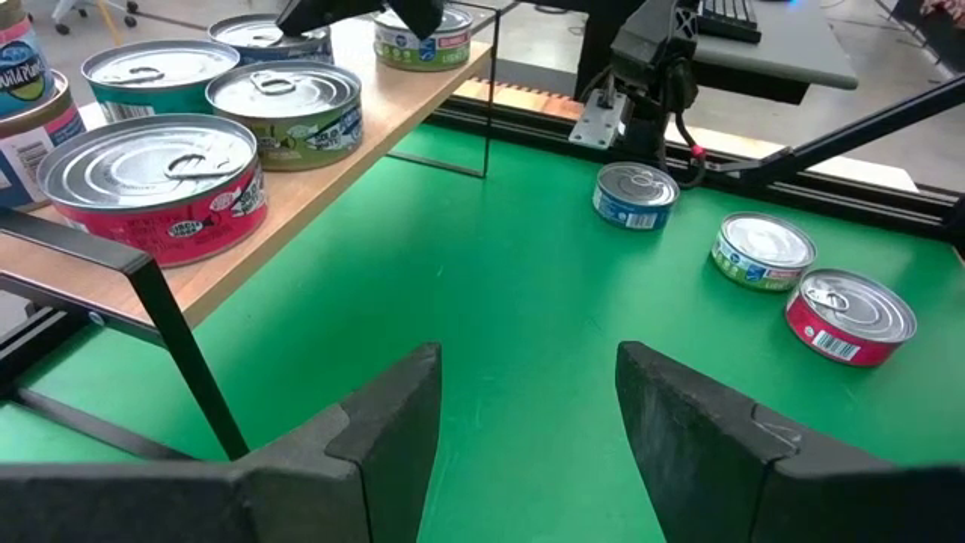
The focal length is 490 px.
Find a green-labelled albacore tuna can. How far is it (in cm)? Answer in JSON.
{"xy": [438, 53], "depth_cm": 39.4}
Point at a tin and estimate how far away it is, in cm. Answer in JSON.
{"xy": [148, 76], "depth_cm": 28.6}
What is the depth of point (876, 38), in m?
3.55
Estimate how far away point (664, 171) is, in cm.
56.6
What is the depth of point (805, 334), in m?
0.40
